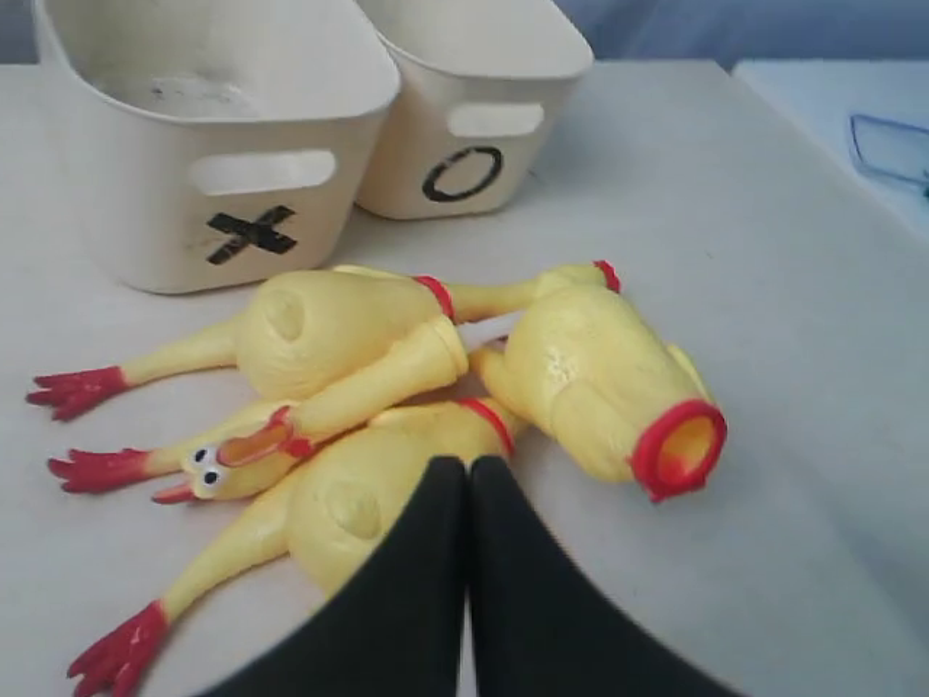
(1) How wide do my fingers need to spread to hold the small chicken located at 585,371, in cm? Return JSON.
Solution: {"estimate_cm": 7.1}
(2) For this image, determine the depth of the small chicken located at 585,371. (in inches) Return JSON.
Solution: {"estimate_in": 13.7}
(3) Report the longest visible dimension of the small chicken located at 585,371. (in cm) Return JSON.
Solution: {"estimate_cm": 12.0}
